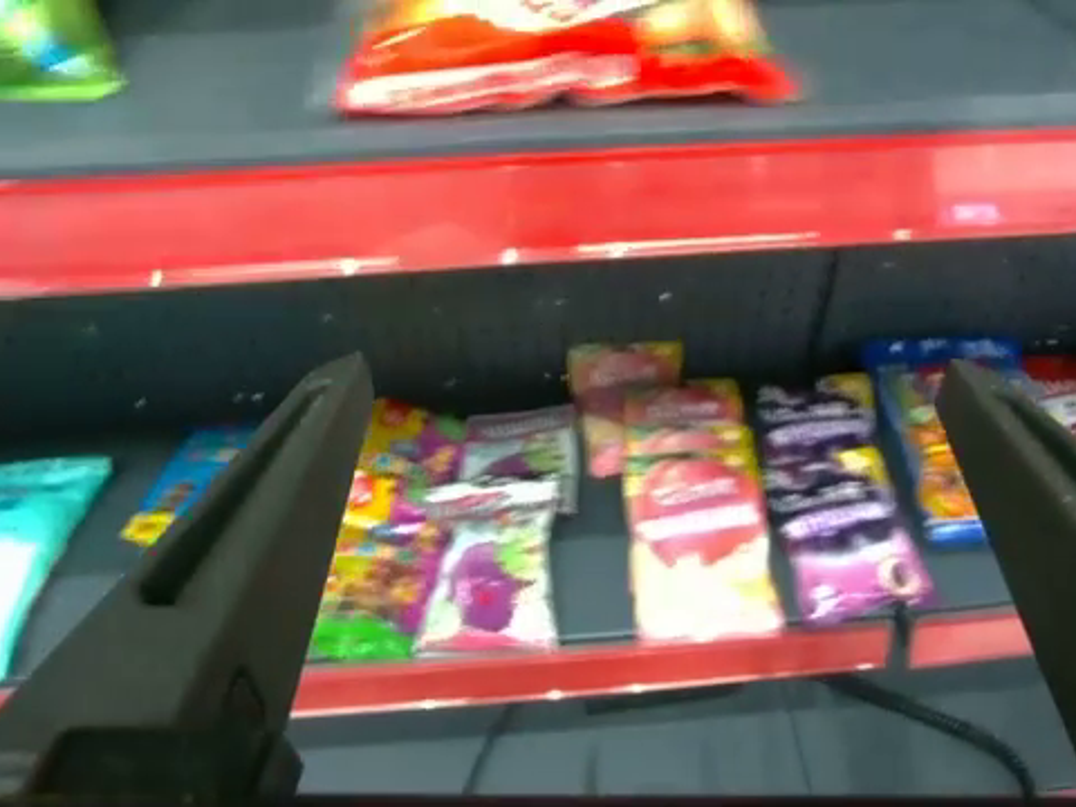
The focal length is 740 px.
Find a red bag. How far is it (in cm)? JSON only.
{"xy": [453, 54], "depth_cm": 28.5}
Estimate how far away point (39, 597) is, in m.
0.625
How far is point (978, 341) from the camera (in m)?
0.749
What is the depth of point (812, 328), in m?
0.736
